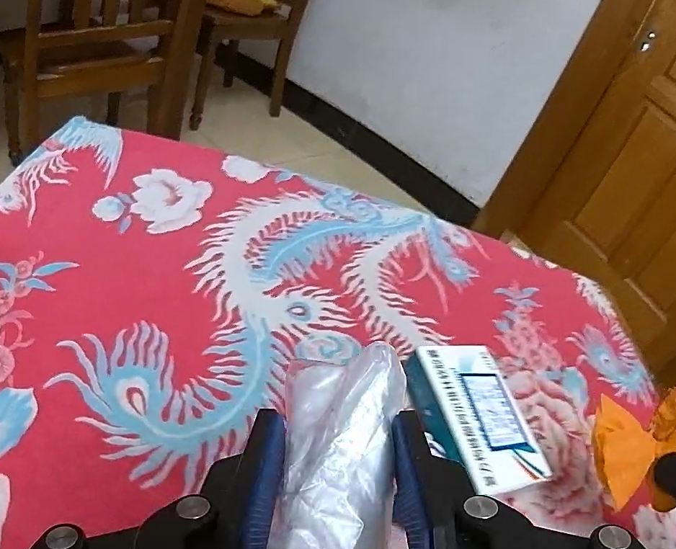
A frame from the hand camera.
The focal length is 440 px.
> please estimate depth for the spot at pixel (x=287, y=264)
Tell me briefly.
Looks like 28.4 centimetres.
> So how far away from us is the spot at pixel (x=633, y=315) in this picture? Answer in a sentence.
It's roughly 135.6 centimetres from the lens.
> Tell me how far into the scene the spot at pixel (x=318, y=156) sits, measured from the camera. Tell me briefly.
Looks like 161.0 centimetres.
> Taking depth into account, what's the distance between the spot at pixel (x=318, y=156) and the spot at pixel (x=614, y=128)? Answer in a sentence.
My estimate is 107.0 centimetres.
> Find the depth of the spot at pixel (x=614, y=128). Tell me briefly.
124.9 centimetres from the camera.
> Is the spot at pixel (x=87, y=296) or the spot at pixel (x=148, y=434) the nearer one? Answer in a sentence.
I'd say the spot at pixel (x=148, y=434).
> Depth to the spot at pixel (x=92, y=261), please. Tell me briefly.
23.2 centimetres from the camera.
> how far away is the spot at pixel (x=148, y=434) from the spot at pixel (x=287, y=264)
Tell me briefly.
Roughly 14.3 centimetres.
